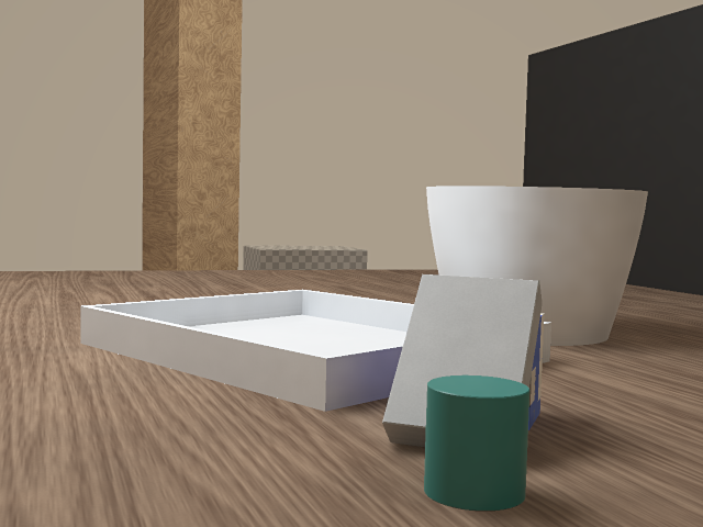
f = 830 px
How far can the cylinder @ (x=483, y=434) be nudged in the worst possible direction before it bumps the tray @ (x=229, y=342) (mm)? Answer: about 101 mm
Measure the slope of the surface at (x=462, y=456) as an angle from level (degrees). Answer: about 90 deg
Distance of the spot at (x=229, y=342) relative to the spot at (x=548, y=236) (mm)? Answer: about 245 mm
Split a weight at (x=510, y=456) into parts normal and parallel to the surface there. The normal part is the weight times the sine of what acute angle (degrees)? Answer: about 0 deg
